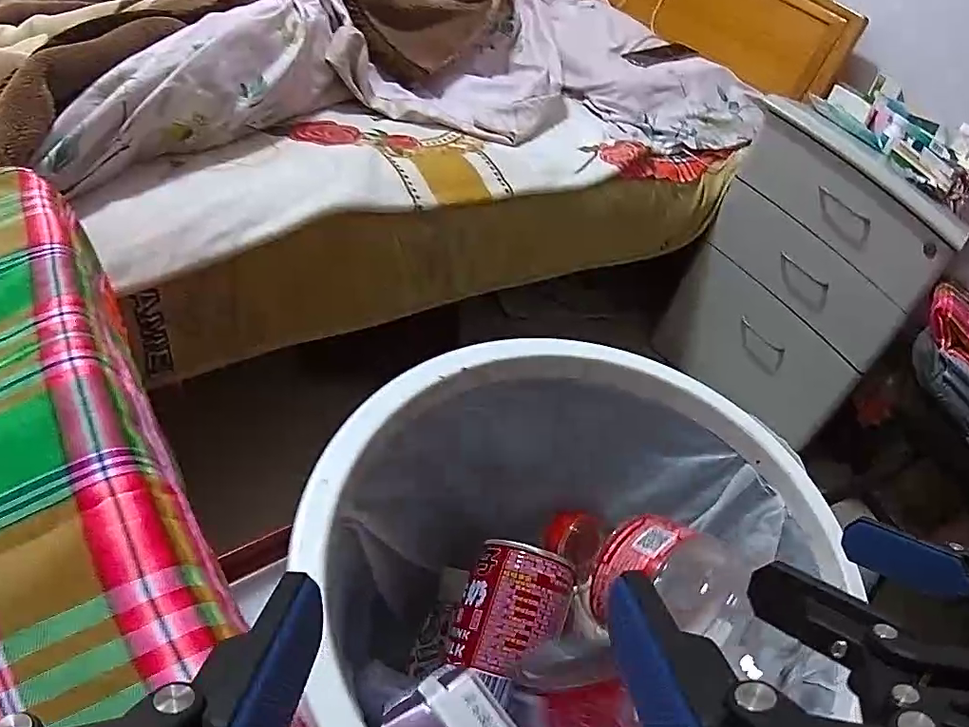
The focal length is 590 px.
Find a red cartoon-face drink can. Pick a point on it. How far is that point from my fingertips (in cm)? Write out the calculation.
Where the fingertips would meet: at (468, 583), depth ≈ 13.1 cm
Red cartoon-face drink can: at (515, 602), depth ≈ 24.9 cm
Forward = object depth - fingertip depth = 24.9 - 13.1 = 11.8 cm
Right of the fingertips ≈ 2.0 cm
Down from the fingertips ≈ 4.1 cm
Straight-line distance = √(forward² + right² + down²) = √(11.8² + 2.0² + 4.1²) = 12.7 cm
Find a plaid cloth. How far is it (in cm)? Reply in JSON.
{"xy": [87, 589], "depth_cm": 15.3}
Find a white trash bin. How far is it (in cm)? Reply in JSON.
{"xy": [488, 439], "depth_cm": 27.3}
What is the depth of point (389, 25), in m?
0.702
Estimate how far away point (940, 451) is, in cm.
55.8
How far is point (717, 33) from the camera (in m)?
1.022
